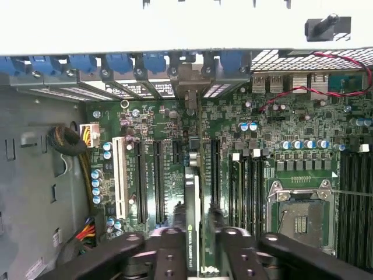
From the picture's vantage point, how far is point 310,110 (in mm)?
246

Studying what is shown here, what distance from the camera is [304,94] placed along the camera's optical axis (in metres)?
0.226

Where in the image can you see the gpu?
(192,227)

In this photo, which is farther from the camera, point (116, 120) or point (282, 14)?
point (116, 120)

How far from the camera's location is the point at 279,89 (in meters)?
0.228

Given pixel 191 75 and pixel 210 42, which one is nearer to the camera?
pixel 210 42

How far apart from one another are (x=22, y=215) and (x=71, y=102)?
0.372ft

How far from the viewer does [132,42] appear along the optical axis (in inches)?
3.68

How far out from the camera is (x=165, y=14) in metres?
0.093

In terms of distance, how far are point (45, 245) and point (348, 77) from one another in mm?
317

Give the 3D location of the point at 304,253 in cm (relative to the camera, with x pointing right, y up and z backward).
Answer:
(4.6, -4.3, -8.8)

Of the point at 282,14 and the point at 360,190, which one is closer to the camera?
the point at 282,14

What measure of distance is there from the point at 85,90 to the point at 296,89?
0.185 metres

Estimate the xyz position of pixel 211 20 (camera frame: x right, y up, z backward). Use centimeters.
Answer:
(1.1, 5.0, -9.3)

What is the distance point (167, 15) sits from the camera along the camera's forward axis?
0.305 ft

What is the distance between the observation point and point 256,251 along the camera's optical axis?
0.094 metres

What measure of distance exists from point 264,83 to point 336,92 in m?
0.086

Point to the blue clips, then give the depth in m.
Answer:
[119,63], 0.122 m

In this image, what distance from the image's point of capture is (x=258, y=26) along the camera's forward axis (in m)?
0.094
